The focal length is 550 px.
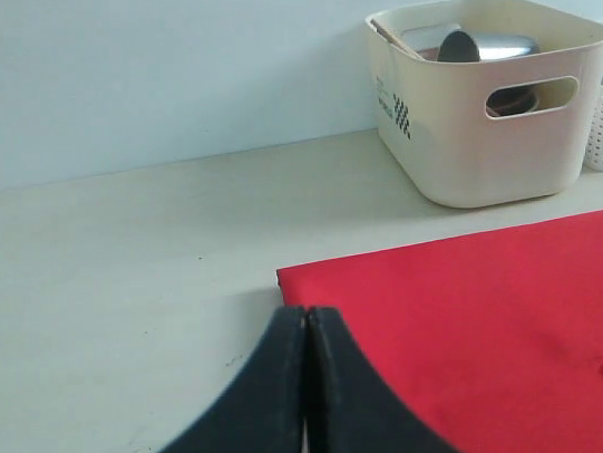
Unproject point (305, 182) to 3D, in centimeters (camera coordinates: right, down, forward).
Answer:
(0.5, -4.8, 59.8)

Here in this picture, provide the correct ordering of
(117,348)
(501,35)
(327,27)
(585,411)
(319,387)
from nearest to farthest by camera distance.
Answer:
(319,387), (585,411), (117,348), (501,35), (327,27)

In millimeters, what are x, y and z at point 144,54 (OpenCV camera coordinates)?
(-174, -191, 604)

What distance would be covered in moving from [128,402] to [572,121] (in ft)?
1.373

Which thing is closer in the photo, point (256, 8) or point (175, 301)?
point (175, 301)

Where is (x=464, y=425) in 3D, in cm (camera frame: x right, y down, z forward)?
(9.1, 11.1, 31.5)

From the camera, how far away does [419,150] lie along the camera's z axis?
513 mm

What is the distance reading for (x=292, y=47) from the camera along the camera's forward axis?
2.064ft

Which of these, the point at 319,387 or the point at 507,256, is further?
the point at 507,256

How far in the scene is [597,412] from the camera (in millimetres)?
312

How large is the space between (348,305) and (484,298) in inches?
3.84

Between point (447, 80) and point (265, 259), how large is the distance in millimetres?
215

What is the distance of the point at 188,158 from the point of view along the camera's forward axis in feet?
2.242

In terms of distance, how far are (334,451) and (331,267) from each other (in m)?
0.384

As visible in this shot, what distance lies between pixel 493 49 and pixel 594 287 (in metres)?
0.247

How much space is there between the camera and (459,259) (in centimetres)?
44.0

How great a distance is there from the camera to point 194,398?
0.363m

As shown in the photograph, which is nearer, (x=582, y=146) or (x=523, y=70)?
(x=523, y=70)

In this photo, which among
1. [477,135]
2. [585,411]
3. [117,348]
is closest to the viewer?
[585,411]

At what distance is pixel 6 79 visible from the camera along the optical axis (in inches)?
23.42

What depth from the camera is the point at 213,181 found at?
62.6 centimetres

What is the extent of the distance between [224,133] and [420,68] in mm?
289

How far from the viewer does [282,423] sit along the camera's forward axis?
2.93 inches
